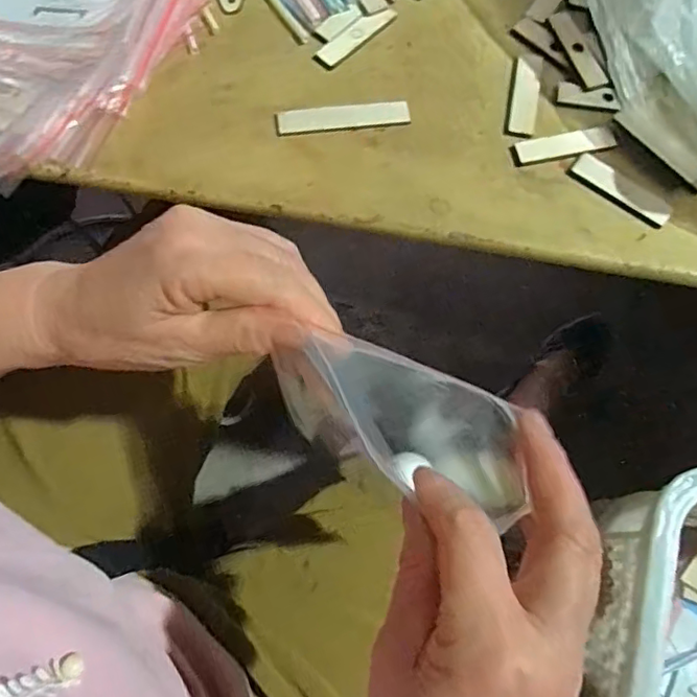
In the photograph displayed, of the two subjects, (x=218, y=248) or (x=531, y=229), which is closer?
(x=218, y=248)

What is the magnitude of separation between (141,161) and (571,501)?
0.984 ft

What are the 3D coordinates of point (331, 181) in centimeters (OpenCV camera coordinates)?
(-1.0, -9.9, 35.0)

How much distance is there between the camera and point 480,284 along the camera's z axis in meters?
1.001

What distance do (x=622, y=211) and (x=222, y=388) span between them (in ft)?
1.044

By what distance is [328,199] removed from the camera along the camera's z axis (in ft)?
1.138

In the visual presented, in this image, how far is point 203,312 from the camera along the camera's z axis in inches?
10.02

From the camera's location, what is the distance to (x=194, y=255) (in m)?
0.240

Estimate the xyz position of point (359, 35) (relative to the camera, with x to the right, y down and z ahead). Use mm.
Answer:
(7, -201, 379)

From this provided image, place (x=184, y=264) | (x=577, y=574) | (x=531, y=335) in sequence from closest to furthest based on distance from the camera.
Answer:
(x=577, y=574), (x=184, y=264), (x=531, y=335)

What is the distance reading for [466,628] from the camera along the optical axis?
190 mm

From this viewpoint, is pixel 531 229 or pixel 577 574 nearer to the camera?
pixel 577 574

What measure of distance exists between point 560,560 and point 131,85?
0.338 meters

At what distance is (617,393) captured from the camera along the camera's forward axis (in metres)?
0.947

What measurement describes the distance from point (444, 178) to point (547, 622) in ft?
0.804

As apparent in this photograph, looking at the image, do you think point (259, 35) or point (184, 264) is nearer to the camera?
point (184, 264)

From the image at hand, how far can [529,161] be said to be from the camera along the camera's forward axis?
351mm

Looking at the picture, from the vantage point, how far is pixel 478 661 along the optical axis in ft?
0.602

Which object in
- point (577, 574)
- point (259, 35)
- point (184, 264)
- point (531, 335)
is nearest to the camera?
point (577, 574)

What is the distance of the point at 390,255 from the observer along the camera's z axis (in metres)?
1.003

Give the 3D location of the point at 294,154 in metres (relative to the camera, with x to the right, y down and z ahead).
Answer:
(-0.032, -0.116, 0.355)

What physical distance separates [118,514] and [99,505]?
1.4 centimetres

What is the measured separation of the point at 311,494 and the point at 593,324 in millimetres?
594
